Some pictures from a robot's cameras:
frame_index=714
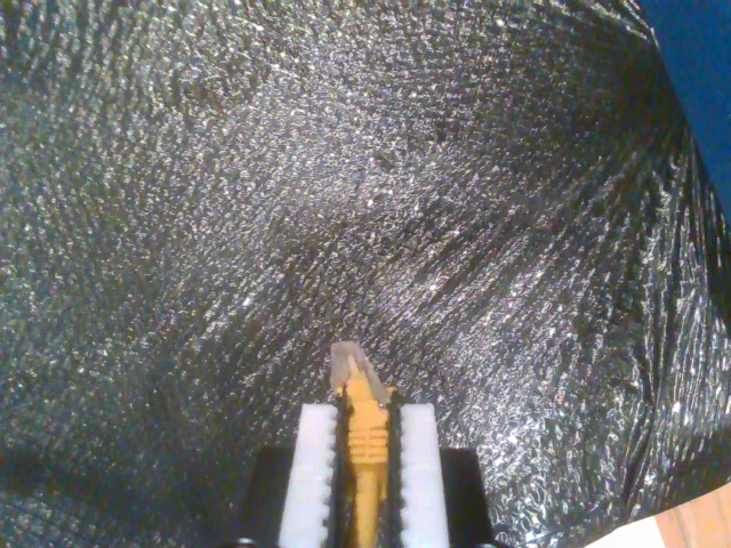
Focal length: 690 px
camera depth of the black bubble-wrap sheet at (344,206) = 0.40 m
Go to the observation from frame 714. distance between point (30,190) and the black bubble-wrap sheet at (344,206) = 0.18 m
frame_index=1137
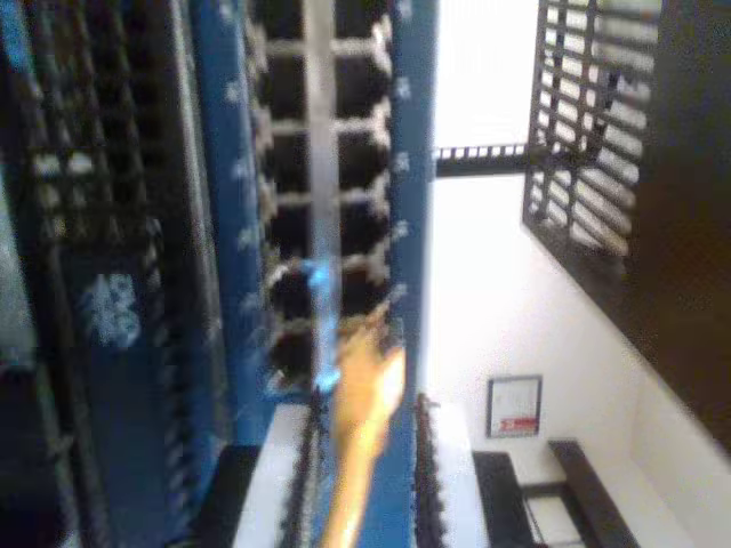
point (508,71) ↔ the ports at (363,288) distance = 2.48 m
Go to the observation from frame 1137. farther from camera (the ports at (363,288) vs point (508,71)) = point (508,71)
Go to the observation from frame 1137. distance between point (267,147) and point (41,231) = 0.04 m
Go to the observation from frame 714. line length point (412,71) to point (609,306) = 0.18 m
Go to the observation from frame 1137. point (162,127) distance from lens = 0.12 m
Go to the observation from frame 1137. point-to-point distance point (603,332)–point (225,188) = 4.27 m
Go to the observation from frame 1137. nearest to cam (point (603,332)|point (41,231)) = point (41,231)
